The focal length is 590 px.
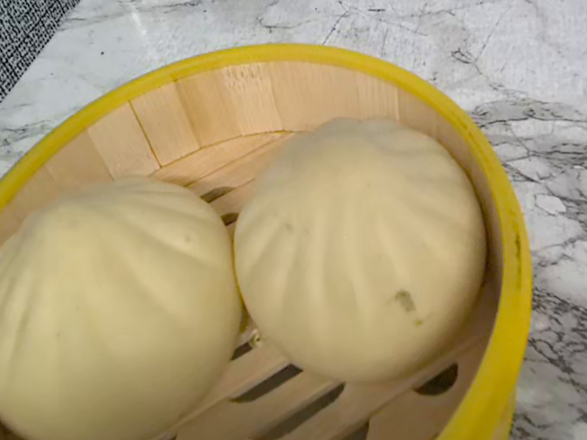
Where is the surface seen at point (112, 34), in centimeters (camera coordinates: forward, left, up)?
(34.5, 10.6, 10.4)

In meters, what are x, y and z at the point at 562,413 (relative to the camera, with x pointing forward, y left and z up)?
(0.174, -0.079, -0.052)

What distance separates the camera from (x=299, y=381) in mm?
169

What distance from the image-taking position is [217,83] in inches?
7.91

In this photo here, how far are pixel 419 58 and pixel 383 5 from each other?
0.168ft

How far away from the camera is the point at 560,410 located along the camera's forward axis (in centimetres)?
17.5

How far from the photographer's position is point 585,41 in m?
0.266

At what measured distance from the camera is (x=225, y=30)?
0.325 m

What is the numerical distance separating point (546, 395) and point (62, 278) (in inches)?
5.50

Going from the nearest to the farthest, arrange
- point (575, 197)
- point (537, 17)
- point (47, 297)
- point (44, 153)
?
point (47, 297) < point (44, 153) < point (575, 197) < point (537, 17)

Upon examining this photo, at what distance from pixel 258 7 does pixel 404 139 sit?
0.198 metres

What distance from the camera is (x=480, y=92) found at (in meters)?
0.256

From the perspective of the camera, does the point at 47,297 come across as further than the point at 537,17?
No

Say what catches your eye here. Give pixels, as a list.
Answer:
- yellow basket (506,262)

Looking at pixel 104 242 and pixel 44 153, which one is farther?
pixel 44 153

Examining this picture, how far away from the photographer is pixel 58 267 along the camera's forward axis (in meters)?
0.154

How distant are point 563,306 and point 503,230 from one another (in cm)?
6.2

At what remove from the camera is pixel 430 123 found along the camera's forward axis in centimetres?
17.7
